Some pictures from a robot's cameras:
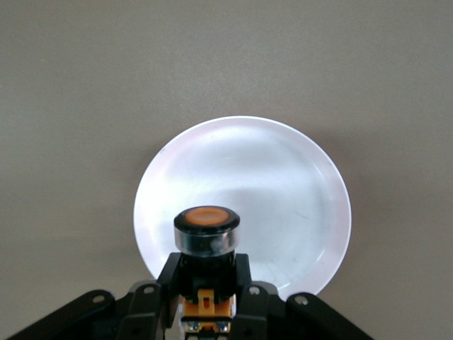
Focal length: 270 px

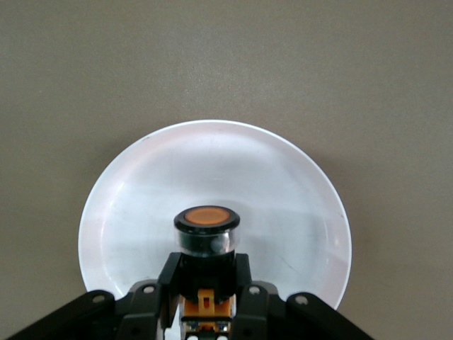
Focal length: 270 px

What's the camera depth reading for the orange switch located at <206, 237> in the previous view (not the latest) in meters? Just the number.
0.131
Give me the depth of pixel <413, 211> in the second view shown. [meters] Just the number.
0.196
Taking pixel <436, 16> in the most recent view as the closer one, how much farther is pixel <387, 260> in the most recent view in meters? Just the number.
0.028
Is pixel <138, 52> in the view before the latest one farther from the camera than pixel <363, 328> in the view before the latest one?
nope
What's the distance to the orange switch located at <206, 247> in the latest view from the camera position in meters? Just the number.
0.132
